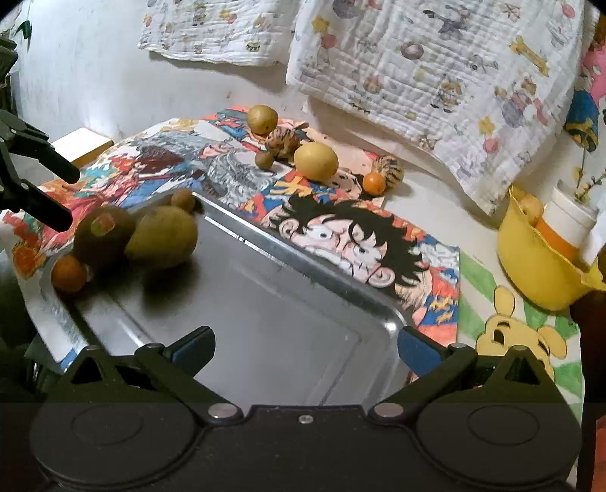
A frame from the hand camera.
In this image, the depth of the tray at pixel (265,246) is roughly 0.27 m.
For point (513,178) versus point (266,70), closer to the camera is point (513,178).
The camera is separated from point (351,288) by 0.25 m.
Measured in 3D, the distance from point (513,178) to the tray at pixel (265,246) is 0.38 m.
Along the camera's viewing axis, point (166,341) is 0.19 m out.
